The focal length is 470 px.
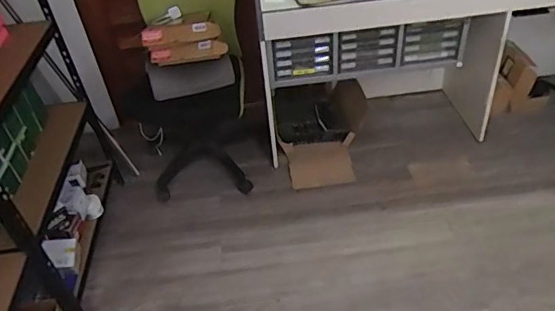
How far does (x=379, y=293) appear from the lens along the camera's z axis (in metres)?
1.610

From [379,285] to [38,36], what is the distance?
1.335 meters

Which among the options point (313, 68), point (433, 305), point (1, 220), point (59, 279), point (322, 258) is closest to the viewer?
point (1, 220)

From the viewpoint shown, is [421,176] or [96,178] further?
[421,176]

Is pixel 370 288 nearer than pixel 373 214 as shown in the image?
Yes

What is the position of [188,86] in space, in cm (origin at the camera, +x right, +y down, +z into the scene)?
(-32.6, -25.4, 174.7)

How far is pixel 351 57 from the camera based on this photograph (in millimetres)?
1969

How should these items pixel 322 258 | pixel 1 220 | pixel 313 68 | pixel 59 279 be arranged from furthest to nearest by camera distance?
pixel 313 68 > pixel 322 258 > pixel 59 279 > pixel 1 220

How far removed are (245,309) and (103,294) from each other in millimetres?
488

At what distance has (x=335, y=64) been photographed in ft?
6.525

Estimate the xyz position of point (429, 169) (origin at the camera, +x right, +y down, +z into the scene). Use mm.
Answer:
(679, 62, 2095)

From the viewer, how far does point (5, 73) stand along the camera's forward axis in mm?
1284

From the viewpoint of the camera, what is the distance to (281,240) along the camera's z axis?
181.0 cm

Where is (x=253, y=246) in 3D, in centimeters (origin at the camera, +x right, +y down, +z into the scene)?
(-9.1, 34.4, 179.2)

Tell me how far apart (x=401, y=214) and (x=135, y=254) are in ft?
3.344

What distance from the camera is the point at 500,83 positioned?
7.620 feet

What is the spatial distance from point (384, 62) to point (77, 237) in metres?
1.357

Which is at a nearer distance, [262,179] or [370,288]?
[370,288]

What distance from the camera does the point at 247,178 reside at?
6.488 ft

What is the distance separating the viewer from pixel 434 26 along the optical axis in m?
1.873

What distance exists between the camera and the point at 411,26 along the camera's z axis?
1.858m

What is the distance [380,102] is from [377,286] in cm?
107.6

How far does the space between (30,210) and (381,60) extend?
1.424m
